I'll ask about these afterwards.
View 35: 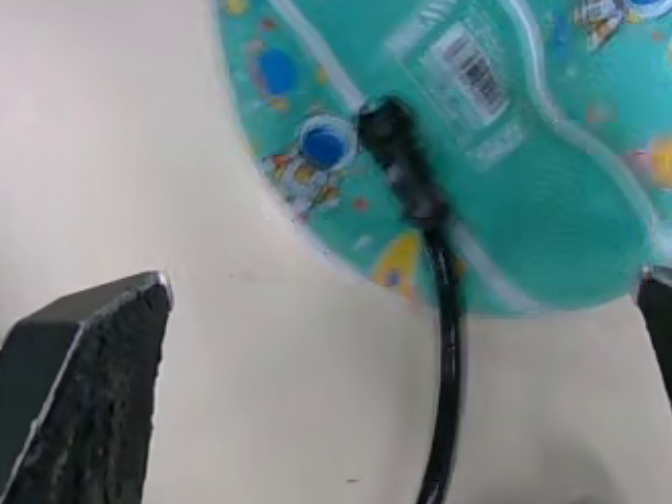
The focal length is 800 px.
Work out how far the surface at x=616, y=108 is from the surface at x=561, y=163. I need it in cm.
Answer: 2.6 cm
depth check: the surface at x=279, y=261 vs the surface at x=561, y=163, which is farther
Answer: the surface at x=279, y=261
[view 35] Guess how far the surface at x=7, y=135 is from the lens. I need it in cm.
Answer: 27.5 cm
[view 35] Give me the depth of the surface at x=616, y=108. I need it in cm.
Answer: 19.3 cm
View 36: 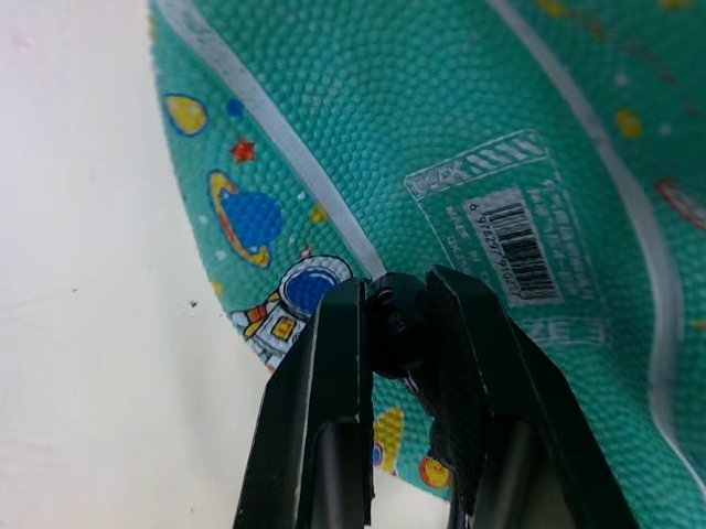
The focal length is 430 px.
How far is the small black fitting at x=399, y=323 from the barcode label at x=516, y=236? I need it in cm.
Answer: 3.0 cm
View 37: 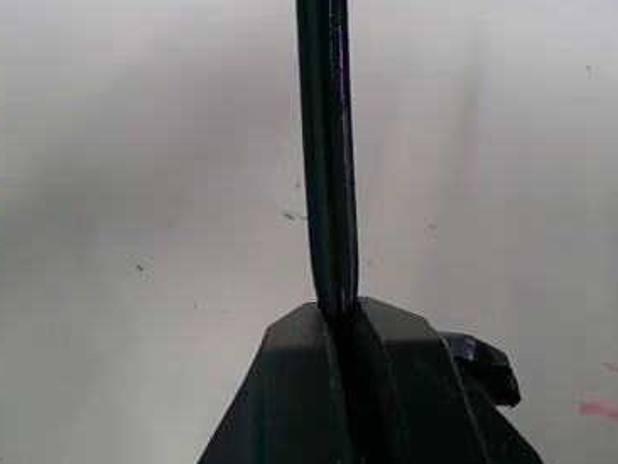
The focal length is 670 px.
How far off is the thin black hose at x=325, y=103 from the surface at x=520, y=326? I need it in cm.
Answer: 16.6 cm
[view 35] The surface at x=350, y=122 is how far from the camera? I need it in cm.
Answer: 24.5 cm
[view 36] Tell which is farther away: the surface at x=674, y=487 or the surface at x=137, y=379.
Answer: the surface at x=137, y=379
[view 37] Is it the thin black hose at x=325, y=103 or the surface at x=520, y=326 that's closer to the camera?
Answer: the thin black hose at x=325, y=103
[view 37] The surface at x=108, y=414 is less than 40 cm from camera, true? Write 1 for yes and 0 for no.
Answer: 1
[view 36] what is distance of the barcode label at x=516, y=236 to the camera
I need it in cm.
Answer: 8.8 cm
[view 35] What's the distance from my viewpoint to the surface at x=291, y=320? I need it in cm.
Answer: 27.2 cm
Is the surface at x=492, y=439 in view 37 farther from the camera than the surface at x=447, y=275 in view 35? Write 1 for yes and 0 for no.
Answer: 0
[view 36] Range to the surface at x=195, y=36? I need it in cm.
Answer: 7.8 cm
